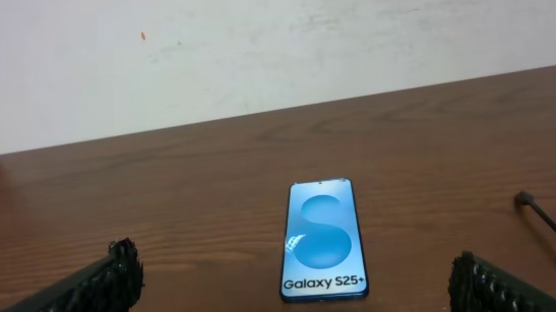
1. How far is the phone from me, looking through this camera? Reply in plain English.
Its depth is about 11.7 inches.
2. Compared with the jaws, is the phone on the left or the right? Reply in plain English.
I'd say right.
